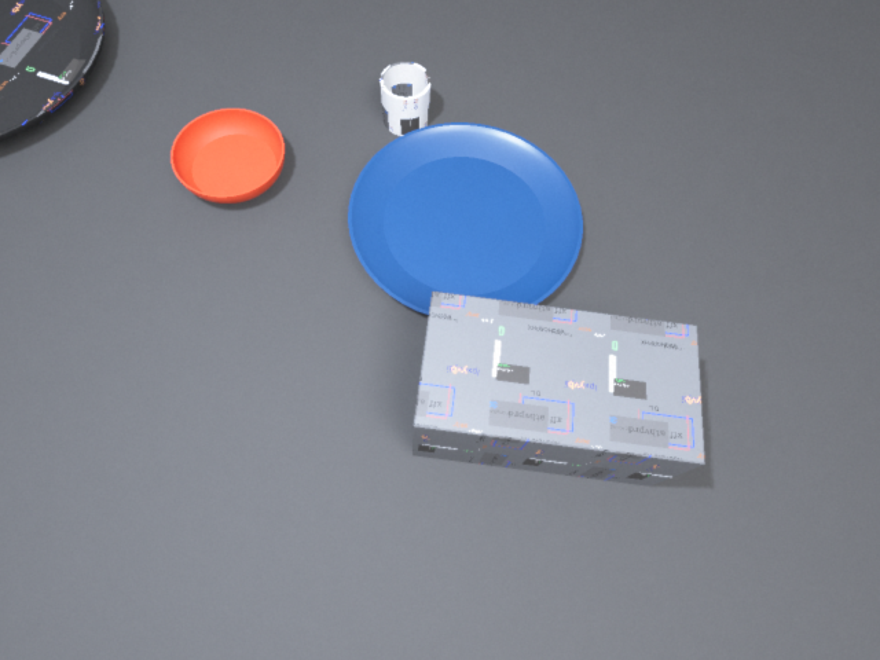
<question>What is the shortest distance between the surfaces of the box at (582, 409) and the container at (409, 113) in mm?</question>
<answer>181</answer>
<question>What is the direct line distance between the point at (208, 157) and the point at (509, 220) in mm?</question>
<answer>238</answer>
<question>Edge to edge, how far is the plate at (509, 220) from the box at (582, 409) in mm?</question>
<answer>12</answer>
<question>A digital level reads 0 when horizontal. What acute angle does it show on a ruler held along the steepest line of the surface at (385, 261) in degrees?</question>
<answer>21</answer>
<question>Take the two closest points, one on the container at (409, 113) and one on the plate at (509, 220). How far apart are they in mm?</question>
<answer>6</answer>
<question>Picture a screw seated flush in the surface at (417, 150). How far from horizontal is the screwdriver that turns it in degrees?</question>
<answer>67</answer>
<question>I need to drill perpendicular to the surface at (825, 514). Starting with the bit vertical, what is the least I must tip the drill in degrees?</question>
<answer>0</answer>
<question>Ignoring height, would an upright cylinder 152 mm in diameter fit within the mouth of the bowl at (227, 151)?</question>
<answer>no</answer>
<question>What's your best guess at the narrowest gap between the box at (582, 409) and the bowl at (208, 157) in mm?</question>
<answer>165</answer>
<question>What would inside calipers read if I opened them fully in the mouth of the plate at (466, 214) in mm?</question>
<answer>169</answer>
